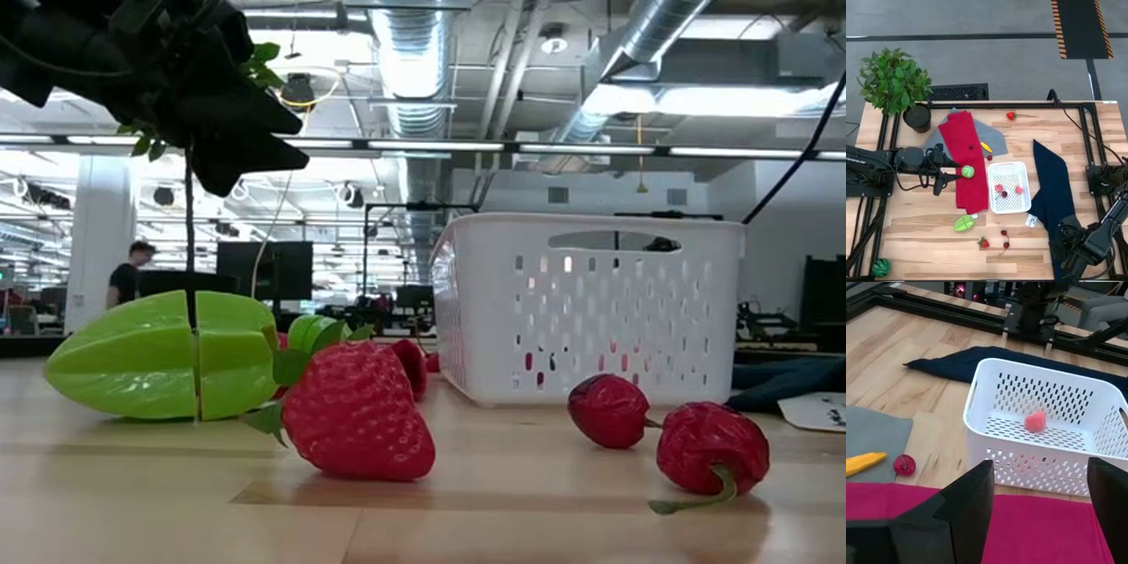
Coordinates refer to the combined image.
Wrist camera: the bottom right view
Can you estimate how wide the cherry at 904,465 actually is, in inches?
1.0in.

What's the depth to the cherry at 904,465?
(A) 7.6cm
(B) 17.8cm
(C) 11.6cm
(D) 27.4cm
D

